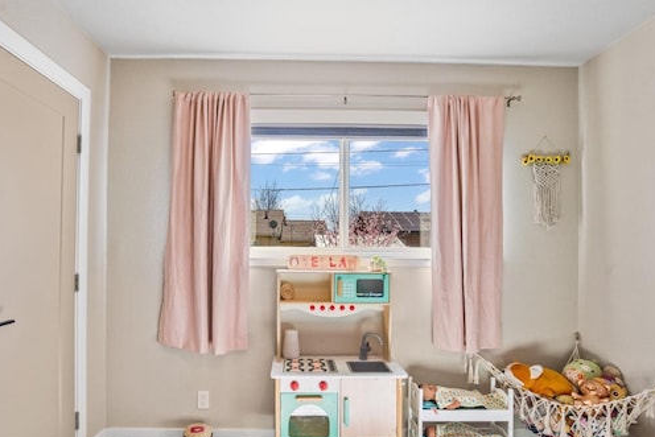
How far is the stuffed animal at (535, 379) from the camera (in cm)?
267.6
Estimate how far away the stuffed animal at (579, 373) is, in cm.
270.6
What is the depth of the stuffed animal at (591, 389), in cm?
247.7
